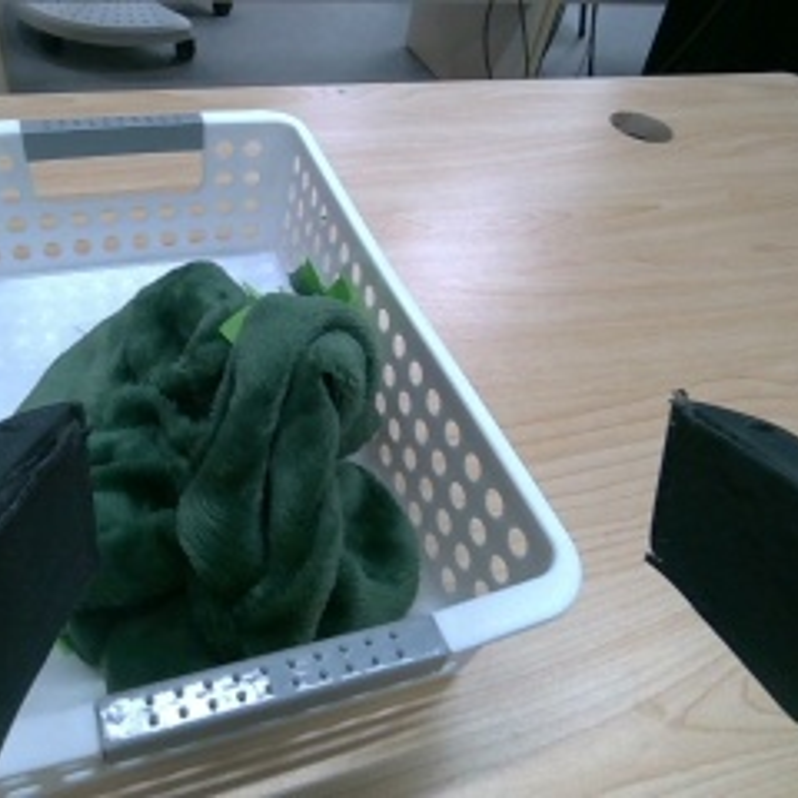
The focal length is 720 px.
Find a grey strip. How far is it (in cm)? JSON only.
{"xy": [167, 713], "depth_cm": 15.4}
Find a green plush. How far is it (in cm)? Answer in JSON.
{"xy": [257, 540], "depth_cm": 19.3}
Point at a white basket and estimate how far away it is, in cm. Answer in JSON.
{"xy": [21, 257], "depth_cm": 34.4}
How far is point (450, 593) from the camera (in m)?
0.248
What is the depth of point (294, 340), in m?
0.202
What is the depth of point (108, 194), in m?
0.340
